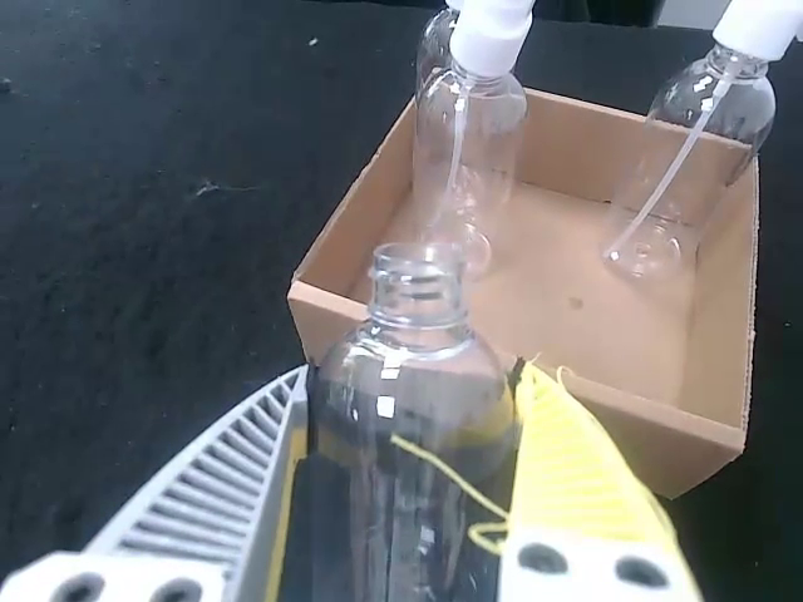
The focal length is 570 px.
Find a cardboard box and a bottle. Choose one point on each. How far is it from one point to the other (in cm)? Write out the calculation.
Cardboard box: at (659, 360), depth ≈ 25.4 cm
Bottle: at (709, 118), depth ≈ 20.5 cm
Gap in the image plane ≈ 9.3 cm
Depth gap = 25.4 - 20.5 = 4.9 cm
Total distance = √(gap in the image plane² + depth gap²) = √(9.3² + 4.9²) = 10.5 cm
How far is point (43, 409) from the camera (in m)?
0.246
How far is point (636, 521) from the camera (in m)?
0.083
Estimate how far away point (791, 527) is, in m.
0.212
